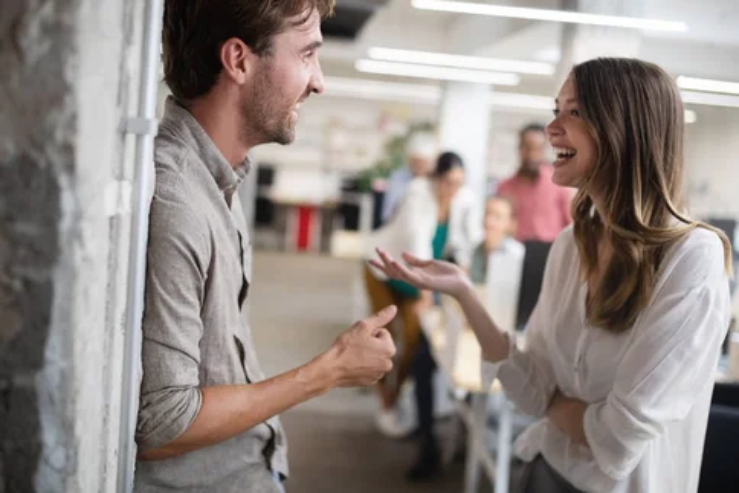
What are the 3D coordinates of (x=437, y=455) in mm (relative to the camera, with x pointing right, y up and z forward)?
(363, -1117, 3922)

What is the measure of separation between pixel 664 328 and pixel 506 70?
7.42 m

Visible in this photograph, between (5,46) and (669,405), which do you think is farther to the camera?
(669,405)

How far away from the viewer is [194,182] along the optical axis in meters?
1.16

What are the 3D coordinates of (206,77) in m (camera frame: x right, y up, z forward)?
(-0.28, 0.29, 1.23)

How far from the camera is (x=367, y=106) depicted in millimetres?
15630

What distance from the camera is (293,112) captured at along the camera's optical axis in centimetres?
128

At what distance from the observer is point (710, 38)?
15.1 feet

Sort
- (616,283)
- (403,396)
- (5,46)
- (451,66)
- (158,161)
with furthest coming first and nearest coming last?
(451,66)
(403,396)
(616,283)
(158,161)
(5,46)

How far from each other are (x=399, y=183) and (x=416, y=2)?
3583mm

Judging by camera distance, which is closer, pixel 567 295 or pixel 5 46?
pixel 5 46

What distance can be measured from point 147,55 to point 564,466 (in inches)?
45.3

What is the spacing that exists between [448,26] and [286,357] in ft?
16.9

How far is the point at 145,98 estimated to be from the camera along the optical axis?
87cm

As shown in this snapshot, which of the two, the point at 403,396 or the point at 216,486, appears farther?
the point at 403,396

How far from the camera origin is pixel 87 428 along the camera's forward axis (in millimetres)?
831

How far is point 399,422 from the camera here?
457 centimetres

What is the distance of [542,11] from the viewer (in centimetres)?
370

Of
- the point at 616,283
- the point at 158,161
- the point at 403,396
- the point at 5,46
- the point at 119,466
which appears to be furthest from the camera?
the point at 403,396

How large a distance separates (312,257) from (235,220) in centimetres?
1186

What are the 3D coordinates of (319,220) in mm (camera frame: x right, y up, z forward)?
(-944, 496, 13872)

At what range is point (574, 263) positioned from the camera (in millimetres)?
1581

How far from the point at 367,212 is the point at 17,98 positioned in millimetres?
12729
